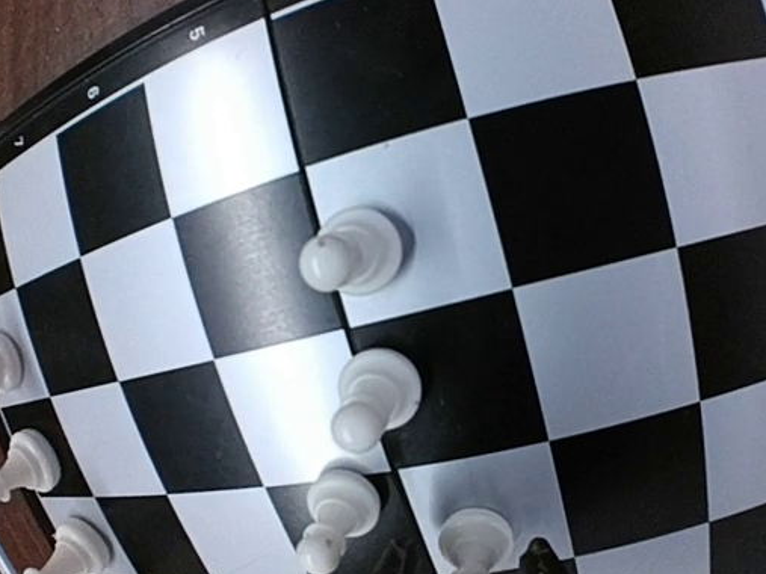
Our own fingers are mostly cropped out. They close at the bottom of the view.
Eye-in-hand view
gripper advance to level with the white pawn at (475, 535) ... 0.6 cm
